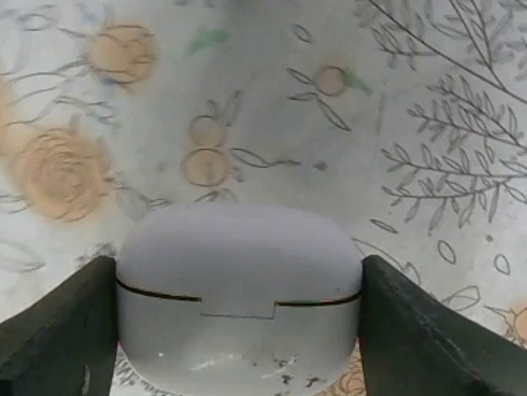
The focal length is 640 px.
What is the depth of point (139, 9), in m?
0.174
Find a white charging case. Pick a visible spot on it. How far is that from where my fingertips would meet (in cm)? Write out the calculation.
Where the fingertips would meet: pixel (238, 271), depth ~ 14.9 cm
White charging case: pixel (237, 273), depth ~ 12.7 cm
Ahead = object depth - fingertip depth = 12.7 - 14.9 = -2.2 cm
Right of the fingertips ~ 0.0 cm
Down from the fingertips ~ -0.2 cm
Distance = sqrt(ahead**2 + right**2 + down**2) = sqrt((-2.2)**2 + 0.0**2 + (-0.2)**2) = 2.2 cm
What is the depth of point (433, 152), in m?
0.172
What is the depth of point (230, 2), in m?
0.171
